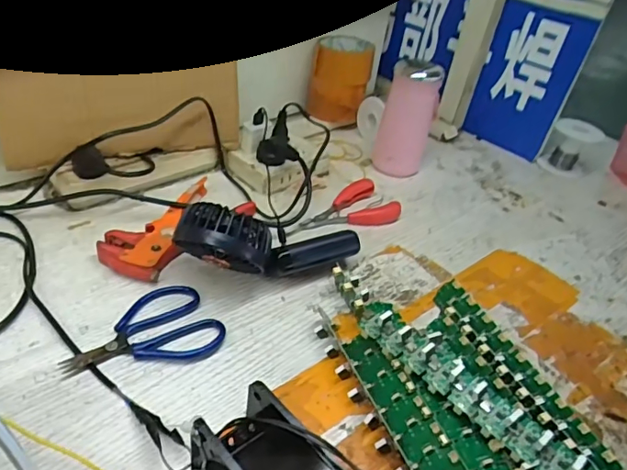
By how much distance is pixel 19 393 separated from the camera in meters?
0.362

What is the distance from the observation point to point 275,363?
0.422m

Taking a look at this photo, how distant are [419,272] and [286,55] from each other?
0.385 m

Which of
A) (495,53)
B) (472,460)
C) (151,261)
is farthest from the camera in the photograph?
(495,53)

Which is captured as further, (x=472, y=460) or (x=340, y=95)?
(x=340, y=95)

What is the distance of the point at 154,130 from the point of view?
0.571 m

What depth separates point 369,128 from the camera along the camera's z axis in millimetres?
733

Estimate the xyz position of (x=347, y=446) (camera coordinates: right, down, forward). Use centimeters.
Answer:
(2.4, 15.1, 37.1)

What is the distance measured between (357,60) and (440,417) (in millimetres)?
495

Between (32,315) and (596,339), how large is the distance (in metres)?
0.503

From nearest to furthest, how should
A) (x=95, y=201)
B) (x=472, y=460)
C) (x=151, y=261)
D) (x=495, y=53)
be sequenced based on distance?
(x=472, y=460) → (x=151, y=261) → (x=95, y=201) → (x=495, y=53)

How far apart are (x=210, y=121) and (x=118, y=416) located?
13.77 inches

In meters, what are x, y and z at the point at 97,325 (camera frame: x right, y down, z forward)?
(-0.181, 0.076, 0.422)

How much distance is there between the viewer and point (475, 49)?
0.727m

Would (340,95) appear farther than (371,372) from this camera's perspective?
Yes

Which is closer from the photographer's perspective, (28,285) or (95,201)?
(28,285)

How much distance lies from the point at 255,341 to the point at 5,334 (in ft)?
0.665

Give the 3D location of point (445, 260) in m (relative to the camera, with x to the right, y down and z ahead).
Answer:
(0.139, 0.027, 0.559)

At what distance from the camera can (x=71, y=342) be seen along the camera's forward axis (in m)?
0.401

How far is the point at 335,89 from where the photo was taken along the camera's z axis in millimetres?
727

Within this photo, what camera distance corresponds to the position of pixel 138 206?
1.814ft

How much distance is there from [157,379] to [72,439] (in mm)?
71

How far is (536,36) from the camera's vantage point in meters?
0.694
